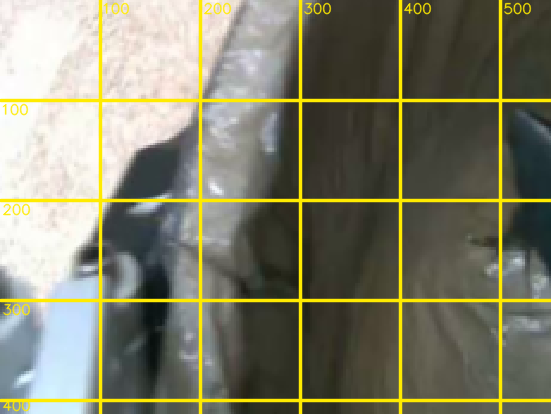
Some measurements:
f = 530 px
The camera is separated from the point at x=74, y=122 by thirty-four centimetres.
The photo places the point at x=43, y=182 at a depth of thirty-three centimetres.
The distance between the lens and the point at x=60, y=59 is thirty-five centimetres.
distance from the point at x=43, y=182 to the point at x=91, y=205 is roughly three centimetres
